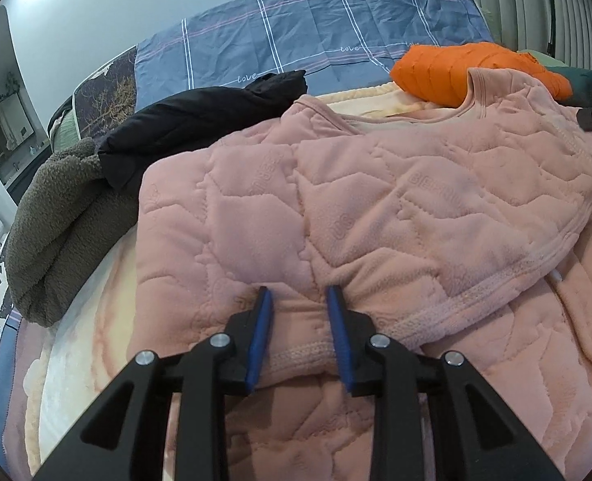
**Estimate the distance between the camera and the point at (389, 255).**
10.4 centimetres.

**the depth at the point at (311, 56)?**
67.5 centimetres.

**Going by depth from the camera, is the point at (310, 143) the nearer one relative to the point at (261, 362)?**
No.

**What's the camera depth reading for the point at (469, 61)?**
21.9 centimetres.

